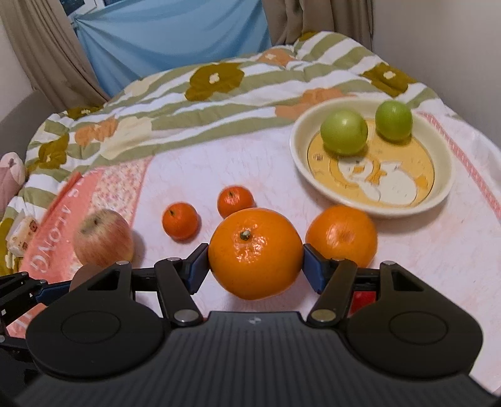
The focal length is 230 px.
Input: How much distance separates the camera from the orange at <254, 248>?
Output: Its depth is about 113 millimetres.
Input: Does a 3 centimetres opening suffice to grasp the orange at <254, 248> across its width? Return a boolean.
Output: false
